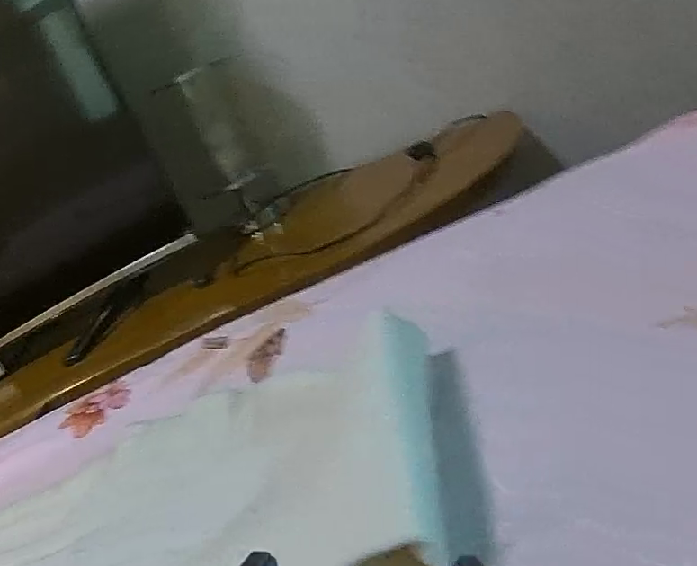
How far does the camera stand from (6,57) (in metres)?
0.802

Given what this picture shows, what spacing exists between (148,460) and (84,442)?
100mm

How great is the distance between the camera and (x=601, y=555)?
7.12 inches

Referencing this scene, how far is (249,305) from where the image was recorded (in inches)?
30.40

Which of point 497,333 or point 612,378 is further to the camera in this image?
point 497,333

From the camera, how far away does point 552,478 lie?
0.220m

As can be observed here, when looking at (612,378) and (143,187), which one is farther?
(143,187)

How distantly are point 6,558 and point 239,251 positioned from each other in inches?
27.30

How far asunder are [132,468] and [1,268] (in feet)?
2.312

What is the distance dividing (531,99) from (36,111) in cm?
80.4

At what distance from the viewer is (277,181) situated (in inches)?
45.05

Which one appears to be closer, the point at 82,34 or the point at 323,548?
the point at 323,548

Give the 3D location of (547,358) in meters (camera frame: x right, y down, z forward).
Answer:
(0.089, 0.032, 0.288)

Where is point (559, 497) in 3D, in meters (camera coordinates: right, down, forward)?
(0.073, 0.072, 0.211)

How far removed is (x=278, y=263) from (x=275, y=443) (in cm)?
55.7

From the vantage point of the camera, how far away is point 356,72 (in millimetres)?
1096

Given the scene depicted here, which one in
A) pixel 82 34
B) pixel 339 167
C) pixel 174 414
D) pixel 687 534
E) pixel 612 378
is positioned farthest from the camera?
pixel 339 167

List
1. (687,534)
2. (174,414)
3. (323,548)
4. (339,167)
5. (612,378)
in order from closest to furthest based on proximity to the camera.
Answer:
1. (687,534)
2. (323,548)
3. (612,378)
4. (174,414)
5. (339,167)

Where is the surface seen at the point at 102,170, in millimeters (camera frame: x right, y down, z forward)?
(-341, -168, 882)

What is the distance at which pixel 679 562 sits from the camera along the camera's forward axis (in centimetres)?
16.6

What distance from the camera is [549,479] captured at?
0.724ft

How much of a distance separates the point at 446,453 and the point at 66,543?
0.206 meters

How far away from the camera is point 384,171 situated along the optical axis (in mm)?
1043
